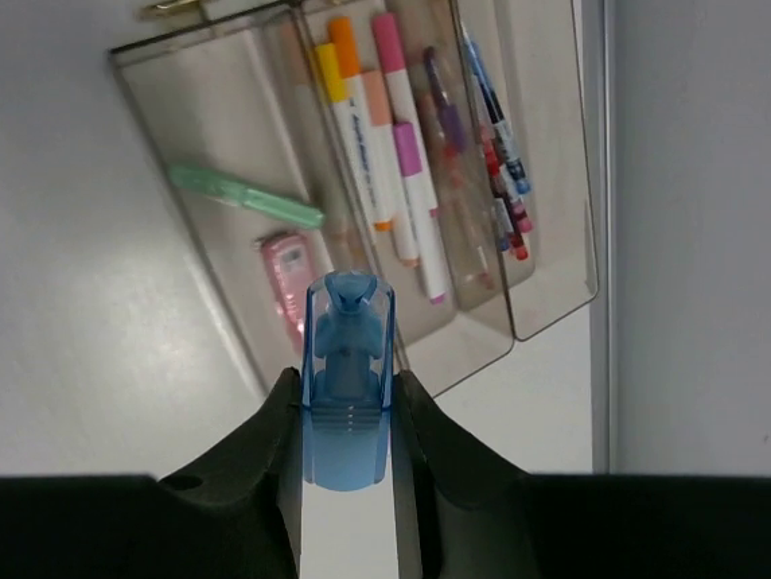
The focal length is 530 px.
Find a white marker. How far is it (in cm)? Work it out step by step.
Location: (435, 276)
Opposite edges: (402, 123), (440, 301)
Size in the image = sqrt((440 - 402)^2 + (301 - 123)^2) = 182 px
Real size: about 12.0 cm
Distance = focal length * real size / size in the image = 530 * 12.0 / 182 = 34.9 cm
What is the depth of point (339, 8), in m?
0.288
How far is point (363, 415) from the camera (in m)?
0.125
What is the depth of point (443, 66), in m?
0.318
